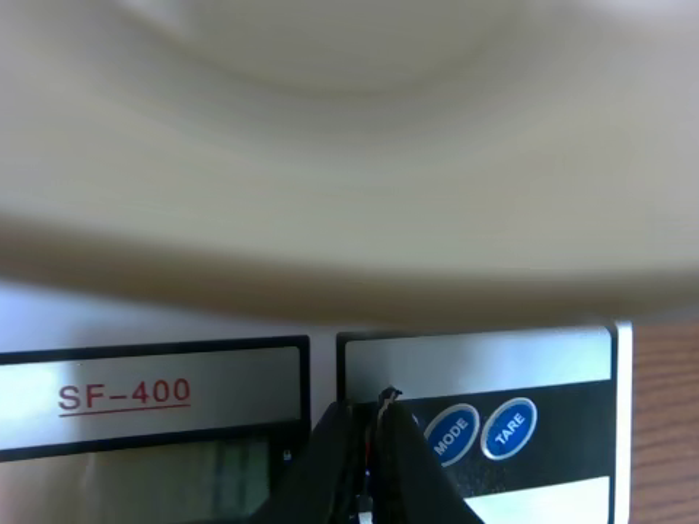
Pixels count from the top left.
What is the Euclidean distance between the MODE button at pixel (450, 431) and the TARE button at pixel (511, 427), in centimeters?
Straight line: 1.5 centimeters.
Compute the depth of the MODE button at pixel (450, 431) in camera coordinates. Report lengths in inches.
Looks like 4.0 inches.
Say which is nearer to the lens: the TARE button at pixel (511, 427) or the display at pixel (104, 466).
The display sits closer.
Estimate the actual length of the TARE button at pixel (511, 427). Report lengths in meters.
I'd put the TARE button at pixel (511, 427) at 0.016 meters.
